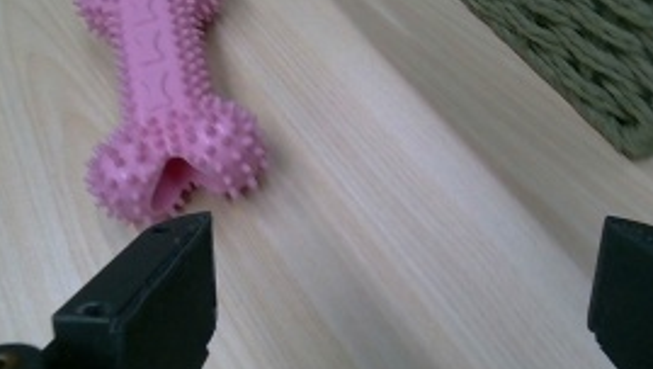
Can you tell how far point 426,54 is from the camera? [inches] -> around 8.2 inches
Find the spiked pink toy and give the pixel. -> 166,83
